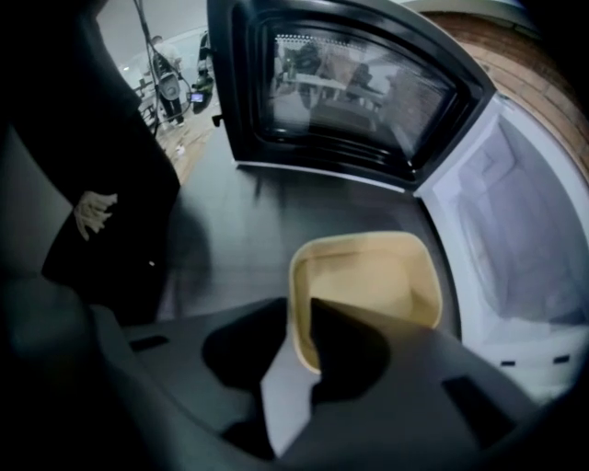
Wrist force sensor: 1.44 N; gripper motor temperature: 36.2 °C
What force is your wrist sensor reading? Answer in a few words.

1.44 N

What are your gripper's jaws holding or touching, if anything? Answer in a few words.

The rim of a container

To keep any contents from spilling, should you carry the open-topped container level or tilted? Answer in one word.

Level

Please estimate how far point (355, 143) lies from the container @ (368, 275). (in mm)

197 mm

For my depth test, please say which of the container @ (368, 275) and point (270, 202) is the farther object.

point (270, 202)

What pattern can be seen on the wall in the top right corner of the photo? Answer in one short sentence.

The wall has a brick pattern.

